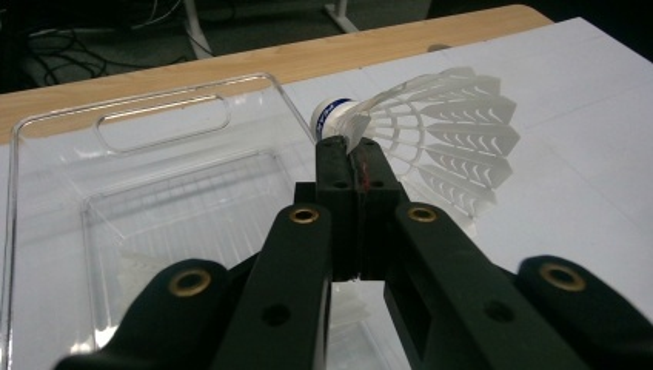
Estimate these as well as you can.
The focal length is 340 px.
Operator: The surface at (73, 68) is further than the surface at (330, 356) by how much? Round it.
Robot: roughly 110 centimetres
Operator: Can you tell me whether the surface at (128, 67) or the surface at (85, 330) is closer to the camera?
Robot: the surface at (85, 330)
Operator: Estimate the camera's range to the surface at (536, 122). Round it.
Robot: roughly 36 centimetres
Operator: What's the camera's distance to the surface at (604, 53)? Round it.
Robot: roughly 46 centimetres
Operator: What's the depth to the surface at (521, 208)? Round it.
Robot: roughly 29 centimetres
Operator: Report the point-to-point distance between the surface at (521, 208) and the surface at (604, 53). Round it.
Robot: roughly 34 centimetres
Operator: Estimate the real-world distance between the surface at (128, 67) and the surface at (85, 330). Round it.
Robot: roughly 141 centimetres
